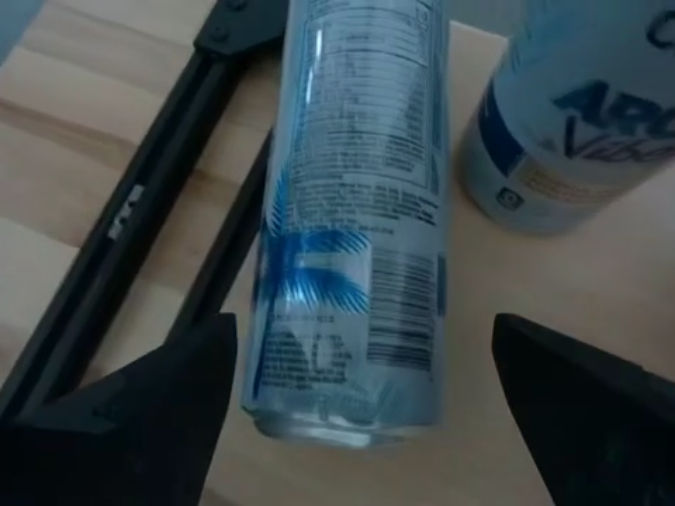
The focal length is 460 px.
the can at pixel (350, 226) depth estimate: 114 millimeters
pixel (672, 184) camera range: 174 millimeters
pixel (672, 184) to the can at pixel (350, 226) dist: 139 millimeters
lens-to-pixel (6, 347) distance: 202 millimeters
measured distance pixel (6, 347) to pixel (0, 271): 38 millimeters
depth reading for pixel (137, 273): 213 millimeters
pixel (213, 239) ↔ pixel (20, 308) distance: 95 millimeters
